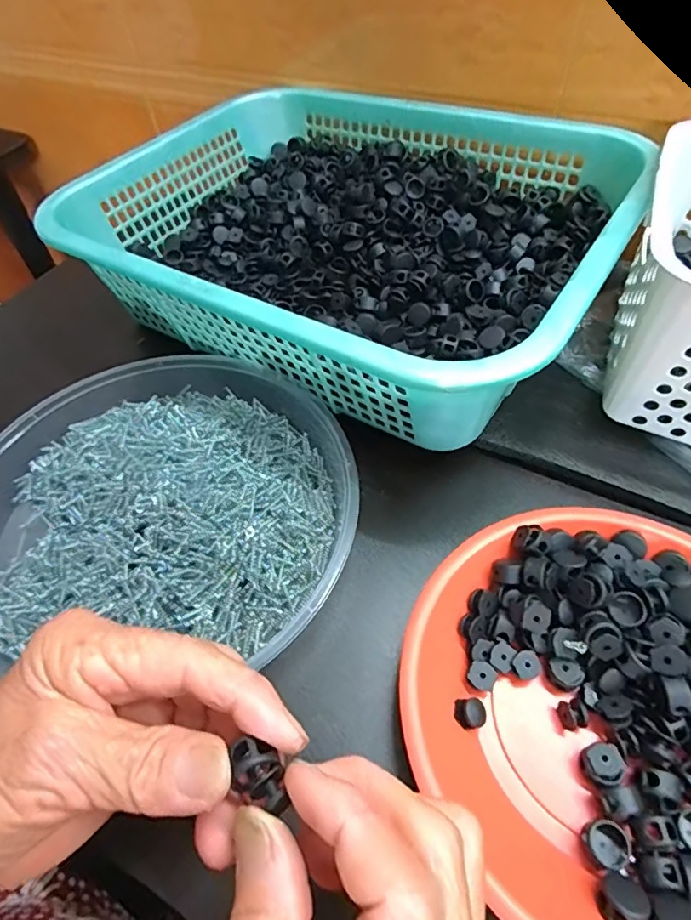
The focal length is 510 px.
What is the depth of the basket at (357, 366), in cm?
39.1
